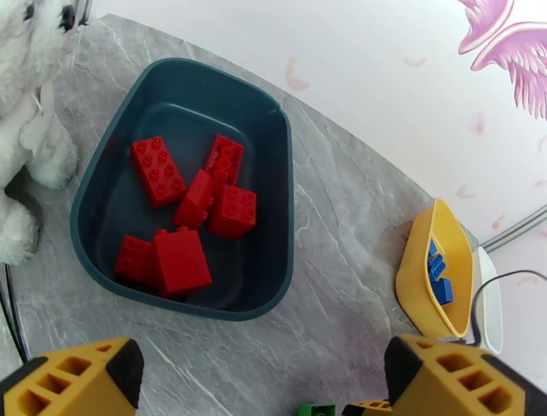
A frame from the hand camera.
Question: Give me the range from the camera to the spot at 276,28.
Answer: About 36.3 cm.

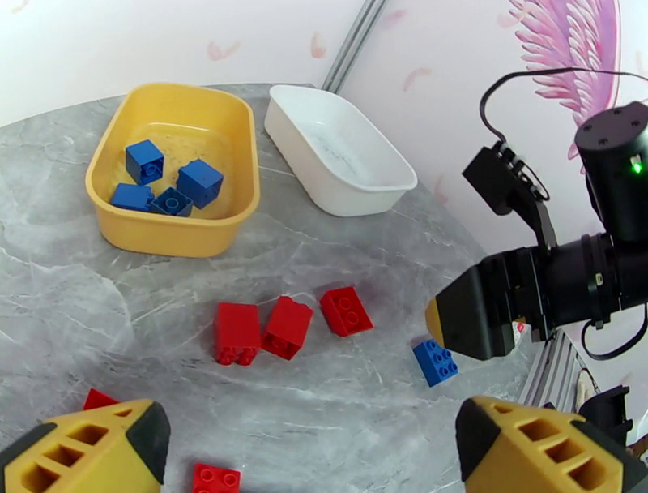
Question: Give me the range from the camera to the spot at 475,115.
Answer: About 54.5 cm.

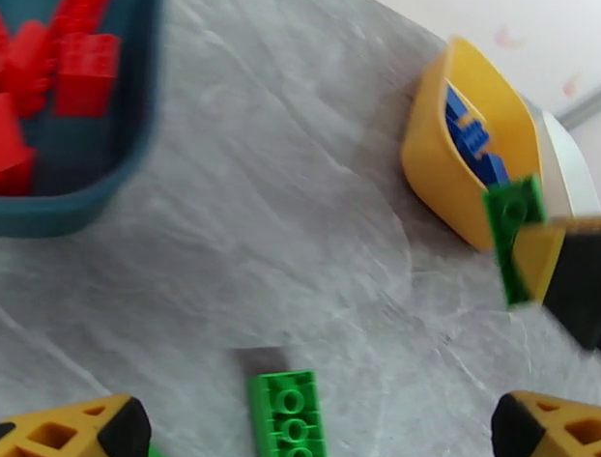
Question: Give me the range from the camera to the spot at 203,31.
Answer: About 28.8 cm.

